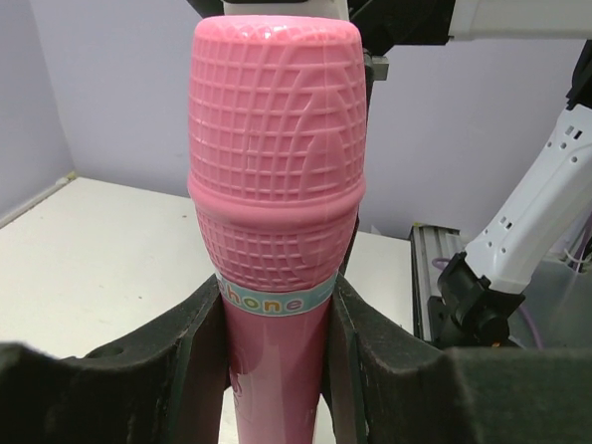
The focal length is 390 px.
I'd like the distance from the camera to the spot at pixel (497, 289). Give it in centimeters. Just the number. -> 41.9
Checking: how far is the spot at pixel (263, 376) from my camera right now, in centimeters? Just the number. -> 12.5
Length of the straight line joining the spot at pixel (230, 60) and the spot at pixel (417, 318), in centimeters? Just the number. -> 56.6
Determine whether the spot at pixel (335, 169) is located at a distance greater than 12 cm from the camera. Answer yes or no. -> no
